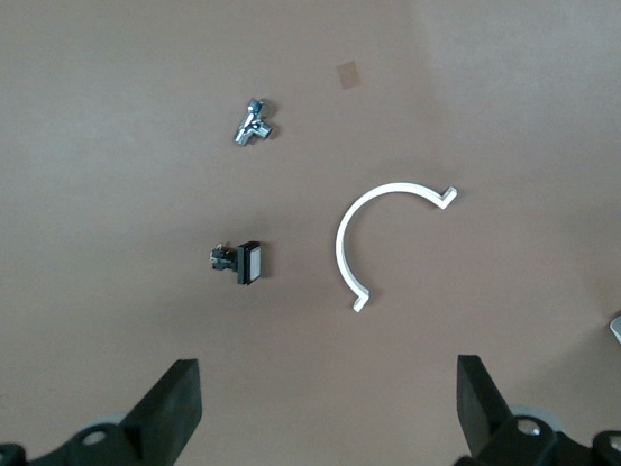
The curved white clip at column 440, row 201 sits 38.9 centimeters from the gripper's fingertips.
